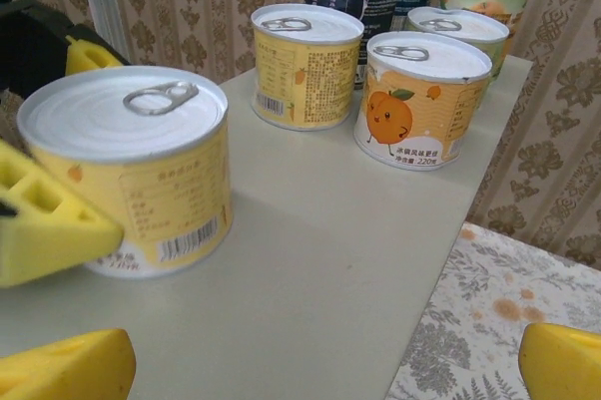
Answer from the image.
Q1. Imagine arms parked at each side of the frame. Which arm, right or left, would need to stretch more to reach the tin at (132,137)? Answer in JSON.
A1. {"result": "right"}

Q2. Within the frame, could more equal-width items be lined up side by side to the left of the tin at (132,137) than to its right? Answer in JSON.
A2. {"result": "no"}

